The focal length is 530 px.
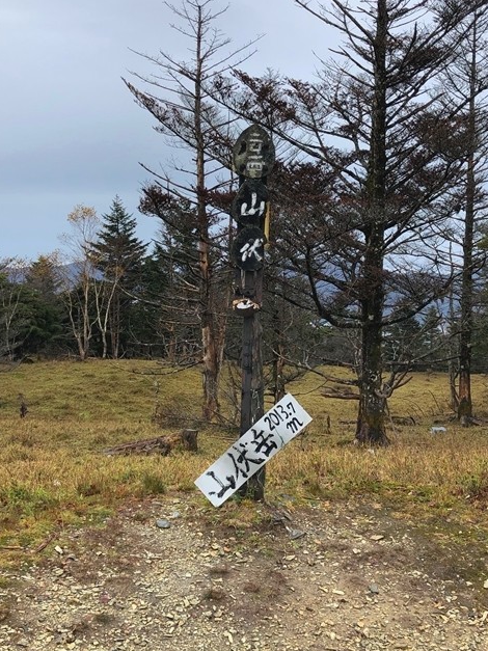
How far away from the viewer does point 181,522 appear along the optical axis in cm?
422

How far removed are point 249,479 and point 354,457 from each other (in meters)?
2.56

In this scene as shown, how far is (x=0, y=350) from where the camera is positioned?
79.7ft

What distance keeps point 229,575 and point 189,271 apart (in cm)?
1532

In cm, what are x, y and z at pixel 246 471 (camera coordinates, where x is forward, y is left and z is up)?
(419, -2, -115)

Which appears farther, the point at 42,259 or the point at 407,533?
the point at 42,259

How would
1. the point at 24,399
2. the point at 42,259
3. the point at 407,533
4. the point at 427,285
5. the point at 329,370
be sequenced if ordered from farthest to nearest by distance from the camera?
1. the point at 42,259
2. the point at 329,370
3. the point at 24,399
4. the point at 427,285
5. the point at 407,533

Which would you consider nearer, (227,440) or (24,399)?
(227,440)

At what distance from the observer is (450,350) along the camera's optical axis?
19106 millimetres

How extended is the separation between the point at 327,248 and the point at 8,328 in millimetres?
27305

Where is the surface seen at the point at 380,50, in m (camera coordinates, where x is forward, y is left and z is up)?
(9.14, -2.34, 4.71)

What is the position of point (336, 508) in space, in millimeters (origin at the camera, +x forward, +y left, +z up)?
(4670, -817, -1606)

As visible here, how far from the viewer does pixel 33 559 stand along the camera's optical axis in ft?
11.6

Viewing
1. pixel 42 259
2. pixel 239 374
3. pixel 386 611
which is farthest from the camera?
pixel 42 259

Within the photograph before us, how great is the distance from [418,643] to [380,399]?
6.96m

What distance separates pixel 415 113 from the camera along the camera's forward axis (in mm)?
9270

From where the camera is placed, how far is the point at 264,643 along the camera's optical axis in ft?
9.52

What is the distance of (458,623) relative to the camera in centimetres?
311

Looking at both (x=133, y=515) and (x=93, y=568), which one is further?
(x=133, y=515)

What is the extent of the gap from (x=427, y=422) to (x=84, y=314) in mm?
25066

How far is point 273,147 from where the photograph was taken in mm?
4655

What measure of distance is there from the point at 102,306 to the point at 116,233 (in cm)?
602

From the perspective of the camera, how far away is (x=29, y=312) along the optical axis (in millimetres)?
36504
